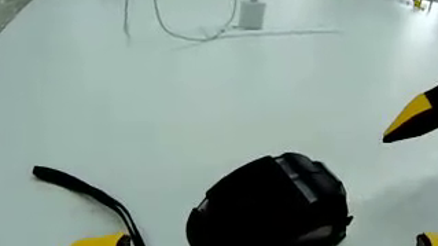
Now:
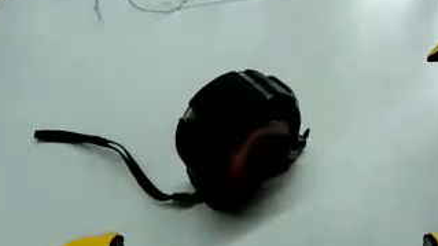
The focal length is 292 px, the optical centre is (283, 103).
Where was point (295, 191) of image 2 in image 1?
out of view
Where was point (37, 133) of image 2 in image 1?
[36, 170]
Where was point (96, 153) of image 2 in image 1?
[99, 206]
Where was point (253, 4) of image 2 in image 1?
[297, 41]
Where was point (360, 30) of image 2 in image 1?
[410, 81]
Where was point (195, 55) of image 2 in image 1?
[227, 98]
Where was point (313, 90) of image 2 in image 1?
[358, 154]
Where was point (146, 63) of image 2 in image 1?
[170, 101]
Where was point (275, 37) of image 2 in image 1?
[319, 83]
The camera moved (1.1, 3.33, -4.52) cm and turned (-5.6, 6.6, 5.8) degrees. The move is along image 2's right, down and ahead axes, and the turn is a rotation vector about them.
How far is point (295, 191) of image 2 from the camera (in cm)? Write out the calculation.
Same point in image 1: out of view, so can't triangulate
Depth by eye ≈ 22.5 cm
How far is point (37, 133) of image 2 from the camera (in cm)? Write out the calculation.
Same point in image 1: (36, 170)
Lens distortion: too large to triangulate
Depth by eye ≈ 20.7 cm
